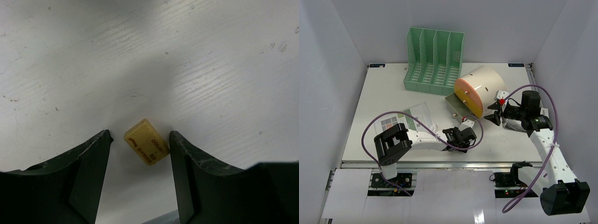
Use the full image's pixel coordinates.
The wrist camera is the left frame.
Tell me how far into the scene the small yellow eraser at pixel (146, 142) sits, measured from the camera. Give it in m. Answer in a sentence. The depth is 0.143m.
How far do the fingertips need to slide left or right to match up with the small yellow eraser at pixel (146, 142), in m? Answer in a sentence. My estimate is 0.006m right.
